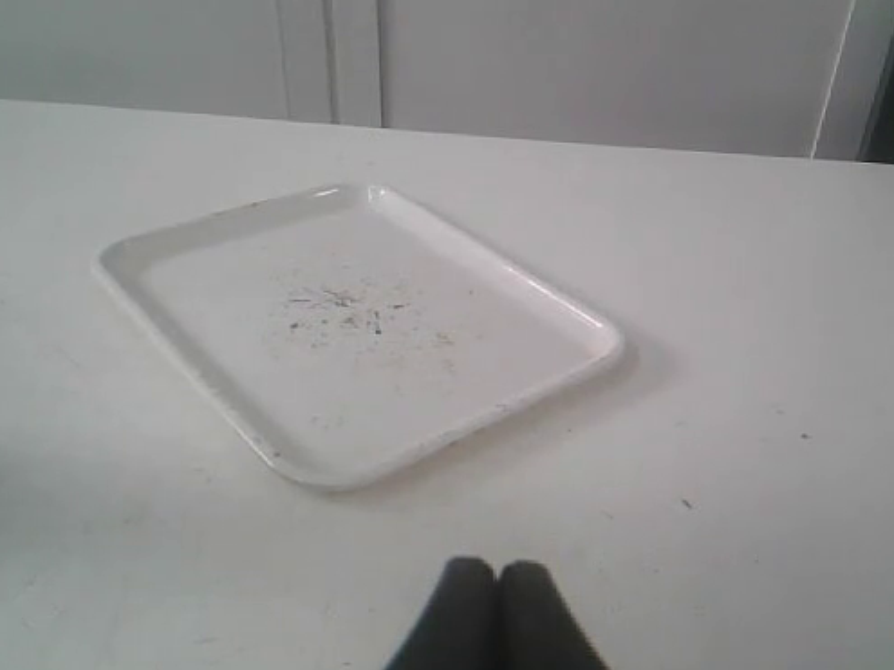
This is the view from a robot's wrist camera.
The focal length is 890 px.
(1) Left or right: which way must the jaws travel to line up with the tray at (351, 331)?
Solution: left
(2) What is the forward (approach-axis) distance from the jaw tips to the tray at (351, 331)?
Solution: 34.2 cm
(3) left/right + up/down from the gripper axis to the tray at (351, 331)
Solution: 7.0 cm to the left, 5.9 cm down
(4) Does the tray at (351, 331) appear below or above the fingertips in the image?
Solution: above
